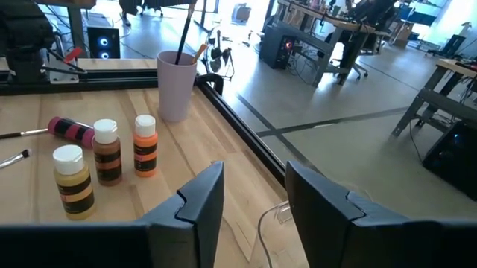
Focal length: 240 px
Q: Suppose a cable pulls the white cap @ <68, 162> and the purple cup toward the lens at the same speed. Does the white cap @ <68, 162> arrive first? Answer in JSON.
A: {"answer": "yes"}
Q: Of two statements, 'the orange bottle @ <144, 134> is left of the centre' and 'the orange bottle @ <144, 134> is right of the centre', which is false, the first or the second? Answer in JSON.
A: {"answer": "the second"}
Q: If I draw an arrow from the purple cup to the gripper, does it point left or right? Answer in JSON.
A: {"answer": "right"}
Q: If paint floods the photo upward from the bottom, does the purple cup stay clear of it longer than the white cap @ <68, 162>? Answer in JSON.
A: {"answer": "yes"}
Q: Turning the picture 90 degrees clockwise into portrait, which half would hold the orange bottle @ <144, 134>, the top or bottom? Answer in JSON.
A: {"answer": "top"}
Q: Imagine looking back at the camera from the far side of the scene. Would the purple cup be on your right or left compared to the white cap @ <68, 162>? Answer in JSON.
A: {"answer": "left"}
